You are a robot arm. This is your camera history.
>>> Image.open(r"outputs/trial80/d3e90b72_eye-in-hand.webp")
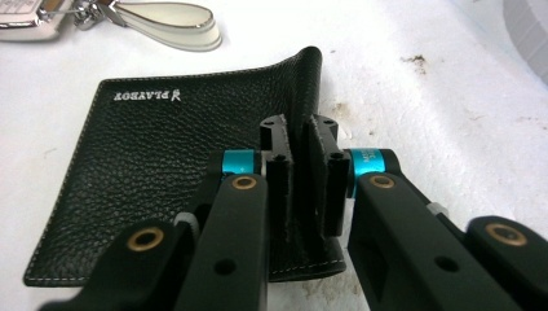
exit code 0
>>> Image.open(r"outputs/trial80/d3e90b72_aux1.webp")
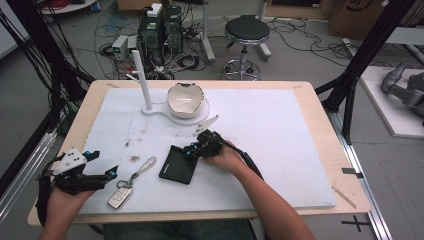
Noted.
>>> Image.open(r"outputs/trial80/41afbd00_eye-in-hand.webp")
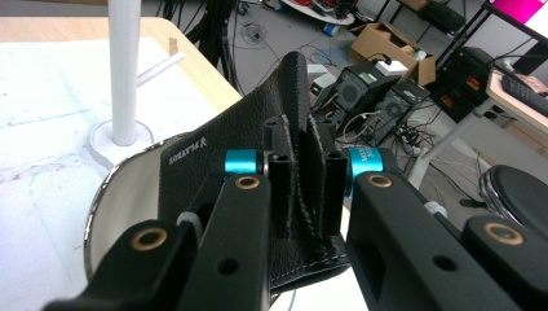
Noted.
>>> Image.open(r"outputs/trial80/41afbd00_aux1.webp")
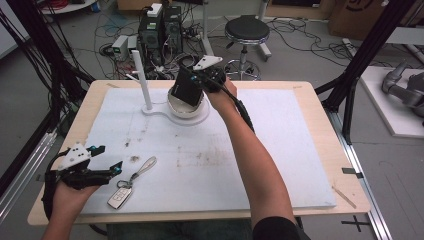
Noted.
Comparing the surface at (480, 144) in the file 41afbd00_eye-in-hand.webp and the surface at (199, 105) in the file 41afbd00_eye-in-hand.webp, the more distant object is the surface at (480, 144) in the file 41afbd00_eye-in-hand.webp.
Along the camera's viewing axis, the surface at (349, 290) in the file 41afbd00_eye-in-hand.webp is 27.4 cm out.
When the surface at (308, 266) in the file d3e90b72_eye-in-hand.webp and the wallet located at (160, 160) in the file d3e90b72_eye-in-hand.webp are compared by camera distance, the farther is the wallet located at (160, 160) in the file d3e90b72_eye-in-hand.webp.
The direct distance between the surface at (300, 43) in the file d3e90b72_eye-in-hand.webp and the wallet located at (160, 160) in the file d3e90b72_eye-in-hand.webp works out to 10.0 cm.
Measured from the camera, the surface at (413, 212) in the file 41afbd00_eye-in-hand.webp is 6.2 cm away.
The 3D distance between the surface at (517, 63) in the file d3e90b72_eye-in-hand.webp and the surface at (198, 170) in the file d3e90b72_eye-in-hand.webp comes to 15.5 cm.
